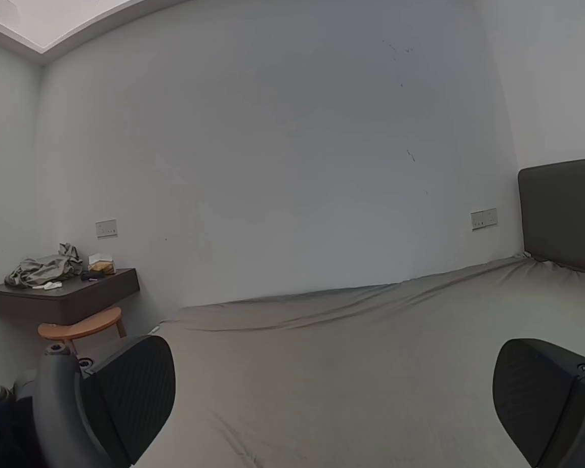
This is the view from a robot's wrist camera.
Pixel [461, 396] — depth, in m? 0.52
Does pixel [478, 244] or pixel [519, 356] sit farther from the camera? pixel [478, 244]
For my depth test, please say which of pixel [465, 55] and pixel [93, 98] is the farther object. pixel [93, 98]
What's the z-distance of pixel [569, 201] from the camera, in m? 0.88
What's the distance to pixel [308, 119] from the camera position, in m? 1.38
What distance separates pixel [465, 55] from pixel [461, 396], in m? 1.70
